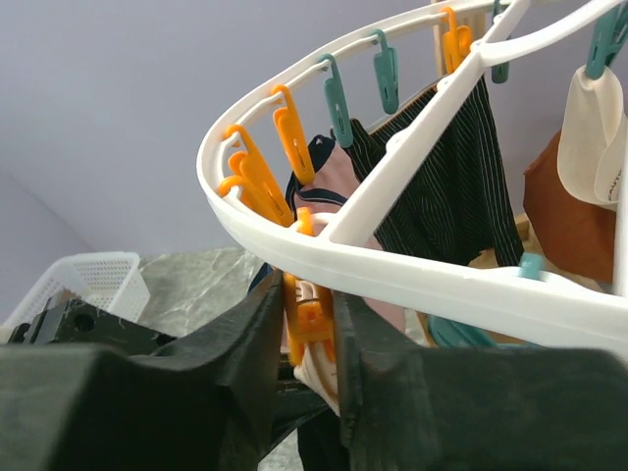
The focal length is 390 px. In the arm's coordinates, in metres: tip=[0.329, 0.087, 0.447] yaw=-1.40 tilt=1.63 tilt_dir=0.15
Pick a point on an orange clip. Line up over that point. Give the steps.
Orange clip: at (287, 118)
Going straight down, the gripper lands at: (307, 281)
Offset right in the image ≈ -0.021 m
Offset up in the image ≈ 0.141 m
Image right, in the arm's axes = (cos(yaw), sin(yaw)) = (cos(-1.40), sin(-1.40)) = (0.170, -0.985)
Image up, in the arm's axes = (-sin(yaw), cos(yaw)) = (0.985, 0.170)
Move = offset right × image right + offset up × image up = -0.021 × (0.170, -0.985) + 0.141 × (0.985, 0.170) = (0.135, 0.045) m
Target = tip + move = (0.329, 0.087) + (0.135, 0.045) = (0.464, 0.132) m
Length of the move = √(0.135² + 0.045²) = 0.142 m
Lined up to begin with (within 0.02 m)? 0.142 ≥ 0.02, so no
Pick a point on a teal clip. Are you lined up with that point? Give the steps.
Teal clip: at (335, 92)
Going straight down, the gripper lands at: (307, 281)
Offset right in the image ≈ 0.008 m
Offset up in the image ≈ 0.183 m
Image right, in the arm's axes = (cos(yaw), sin(yaw)) = (cos(-1.40), sin(-1.40)) = (0.170, -0.985)
Image up, in the arm's axes = (-sin(yaw), cos(yaw)) = (0.985, 0.170)
Move = offset right × image right + offset up × image up = 0.008 × (0.170, -0.985) + 0.183 × (0.985, 0.170) = (0.182, 0.023) m
Target = tip + move = (0.329, 0.087) + (0.182, 0.023) = (0.511, 0.110) m
Length of the move = √(0.182² + 0.023²) = 0.183 m
Lined up (within 0.02 m)? 0.183 ≥ 0.02, so no
